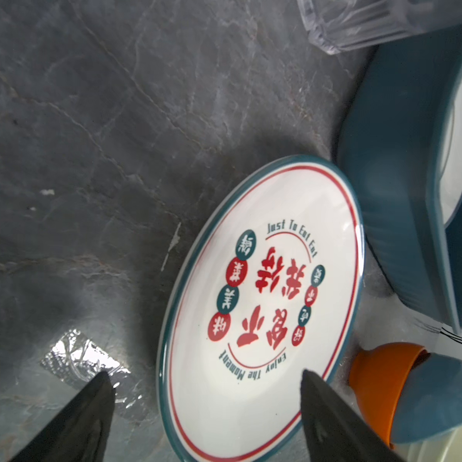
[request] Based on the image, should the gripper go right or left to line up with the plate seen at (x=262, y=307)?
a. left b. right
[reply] b
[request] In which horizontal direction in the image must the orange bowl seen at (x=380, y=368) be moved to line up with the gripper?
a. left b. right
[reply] a
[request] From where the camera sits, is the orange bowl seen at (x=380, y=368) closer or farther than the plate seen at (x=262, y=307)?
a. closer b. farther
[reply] b
